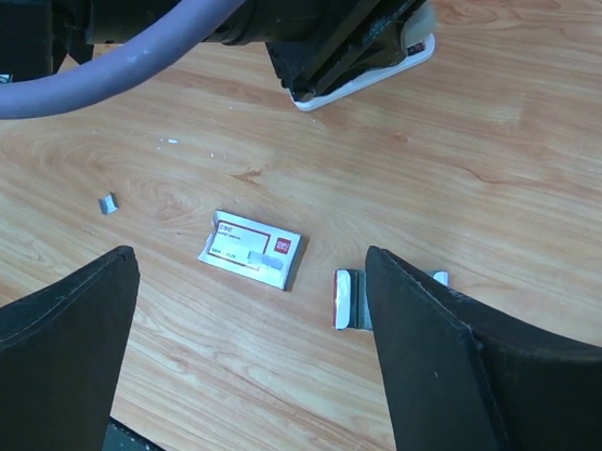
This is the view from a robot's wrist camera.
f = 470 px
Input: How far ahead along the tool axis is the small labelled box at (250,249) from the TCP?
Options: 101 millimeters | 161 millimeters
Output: 101 millimeters
